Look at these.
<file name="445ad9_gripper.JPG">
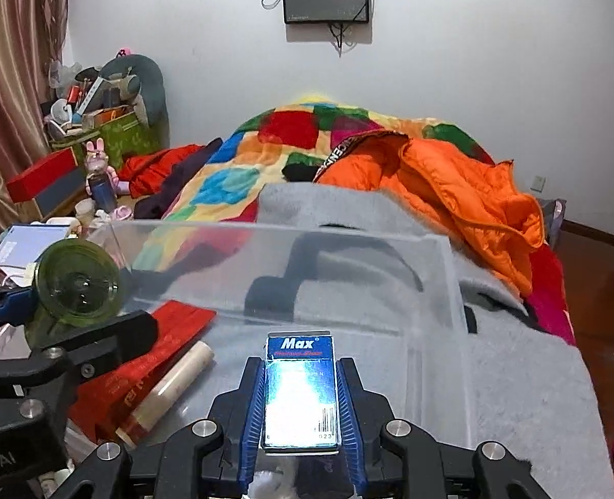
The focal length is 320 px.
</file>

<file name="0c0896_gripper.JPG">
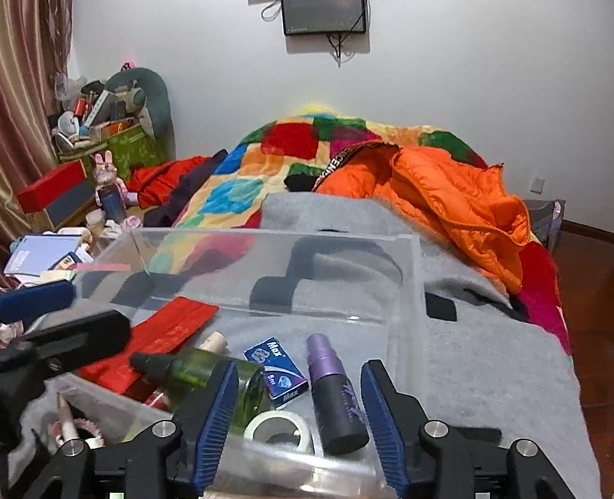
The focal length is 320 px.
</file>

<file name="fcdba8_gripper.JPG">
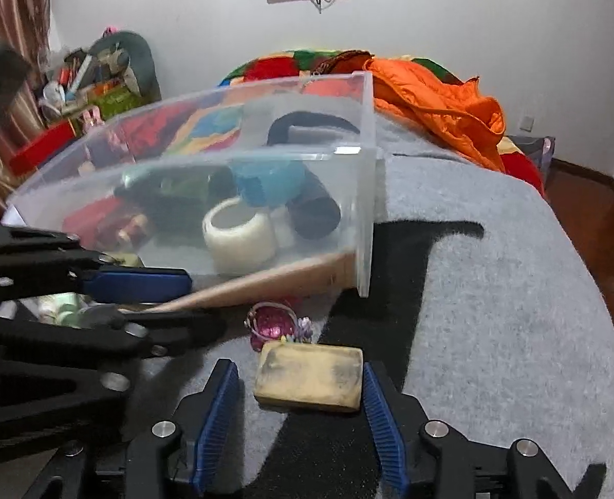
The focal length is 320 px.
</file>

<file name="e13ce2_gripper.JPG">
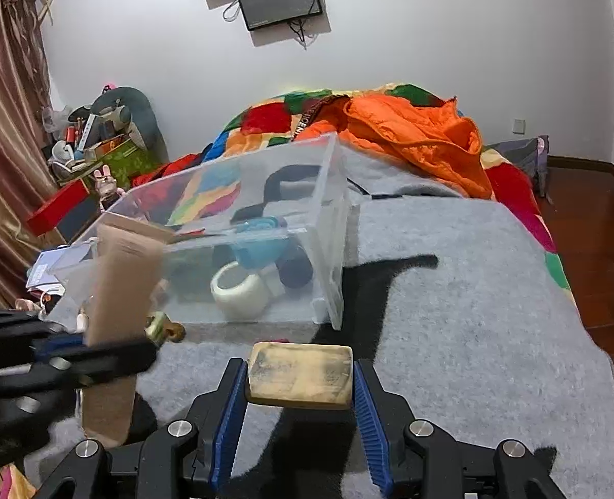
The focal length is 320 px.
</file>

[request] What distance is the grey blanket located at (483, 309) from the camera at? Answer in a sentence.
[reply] The grey blanket located at (483, 309) sits about 17.5 cm away.
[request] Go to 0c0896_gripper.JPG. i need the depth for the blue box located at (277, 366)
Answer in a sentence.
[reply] It's roughly 20.9 cm from the lens.
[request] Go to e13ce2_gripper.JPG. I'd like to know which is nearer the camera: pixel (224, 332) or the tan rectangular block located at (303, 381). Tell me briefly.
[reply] The tan rectangular block located at (303, 381).
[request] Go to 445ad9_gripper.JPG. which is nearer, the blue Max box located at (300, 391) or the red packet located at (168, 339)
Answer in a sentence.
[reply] It's the blue Max box.
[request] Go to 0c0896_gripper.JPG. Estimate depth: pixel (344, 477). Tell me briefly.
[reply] 9.5 cm.
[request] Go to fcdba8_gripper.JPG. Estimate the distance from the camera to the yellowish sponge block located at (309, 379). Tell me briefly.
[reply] 10.9 cm from the camera.
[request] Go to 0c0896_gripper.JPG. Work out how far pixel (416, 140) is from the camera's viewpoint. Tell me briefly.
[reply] Close to 85.3 cm.
